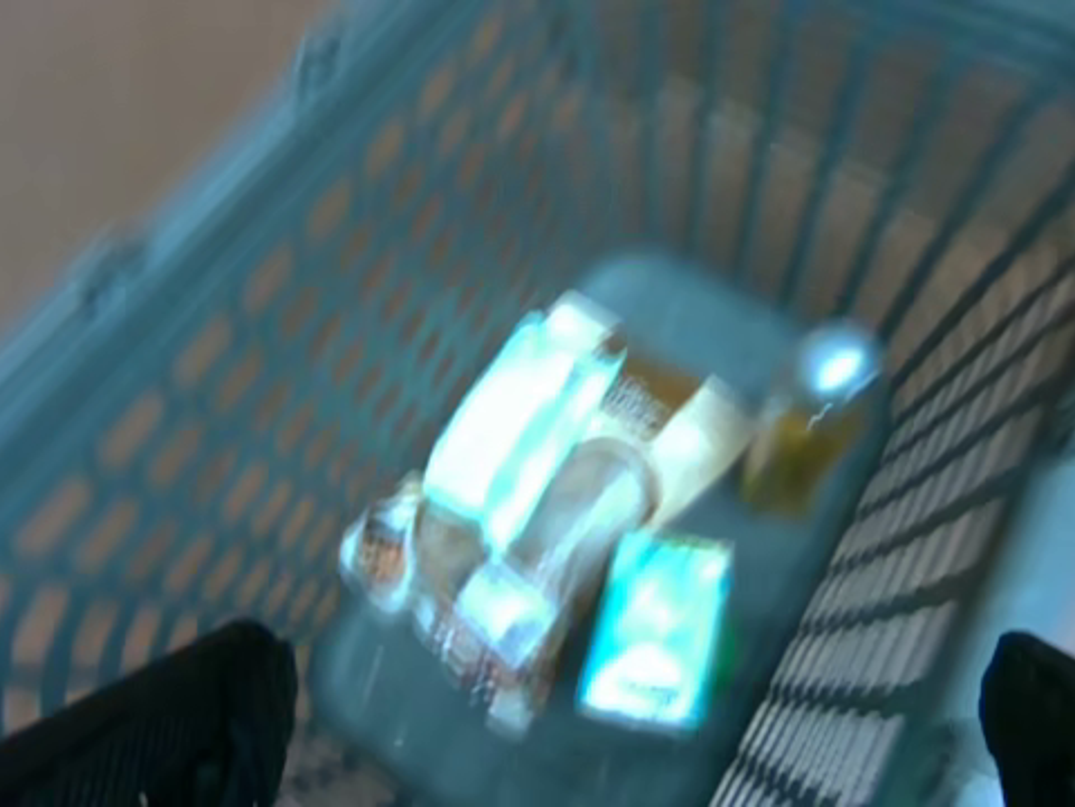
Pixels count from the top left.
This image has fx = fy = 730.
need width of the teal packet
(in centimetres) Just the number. 5.1
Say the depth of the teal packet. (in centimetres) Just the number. 30.1
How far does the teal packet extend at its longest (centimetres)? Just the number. 8.1
